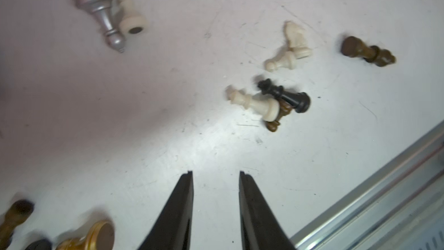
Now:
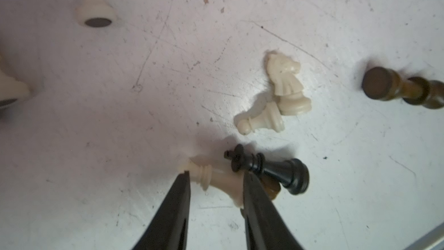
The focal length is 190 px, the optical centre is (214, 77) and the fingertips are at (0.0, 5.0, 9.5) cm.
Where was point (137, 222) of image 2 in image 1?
[196, 130]
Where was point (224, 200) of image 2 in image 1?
[254, 120]
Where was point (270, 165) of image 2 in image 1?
[286, 93]
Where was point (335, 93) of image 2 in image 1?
[324, 53]
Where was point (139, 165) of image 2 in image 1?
[202, 87]
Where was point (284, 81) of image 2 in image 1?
[296, 38]
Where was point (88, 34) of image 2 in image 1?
out of view
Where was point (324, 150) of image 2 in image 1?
[319, 91]
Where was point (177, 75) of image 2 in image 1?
[232, 30]
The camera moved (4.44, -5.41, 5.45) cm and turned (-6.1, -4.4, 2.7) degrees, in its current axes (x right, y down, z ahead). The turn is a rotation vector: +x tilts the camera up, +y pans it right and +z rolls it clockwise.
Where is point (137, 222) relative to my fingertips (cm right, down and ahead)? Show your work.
Match in image 1: (196, 130)
Lens distortion: small
Without the rotation = (196, 130) rotated by (6.1, 4.4, -2.7) degrees = (213, 109)
Disparity in y = 109 - 222 = -113 px
Pixels from centre = 109 - 77 = 32 px
Depth = (focal length * move down - pixels from centre * move ahead) / disparity = (190 * (-5.41) - 32 * 5.45) / (-113) = (-1027.9 - 174.4) / (-113) = -1202.3 / (-113) = 10.6 cm
Right of the camera ≈ -4.3 cm
Down from the camera ≈ 7.6 cm
Offset = (right, down, depth) - fingertips = (-4.3, 7.6, 10.6) - (0.0, 5.0, 9.5) = (-4.3, 2.6, 1.1) cm
Between the fingers? no
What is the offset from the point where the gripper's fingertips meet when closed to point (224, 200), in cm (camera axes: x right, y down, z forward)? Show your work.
Match in image 1: (254, 120)
Lens distortion: small
Without the rotation = (254, 120) rotated by (6.1, 4.4, -2.7) degrees = (270, 98)
Disparity in y = 98 - 200 = -102 px
Pixels from centre = 98 - 77 = 21 px
Depth = (focal length * move down - pixels from centre * move ahead) / disparity = (190 * (-5.41) - 21 * 5.45) / (-102) = (-1027.9 - 114.45) / (-102) = -1142.35 / (-102) = 11.2 cm
Right of the camera ≈ 0.6 cm
Down from the camera ≈ 6.8 cm
Offset = (right, down, depth) - fingertips = (0.6, 6.8, 11.2) - (0.0, 5.0, 9.5) = (0.6, 1.8, 1.7) cm
Between the fingers? no
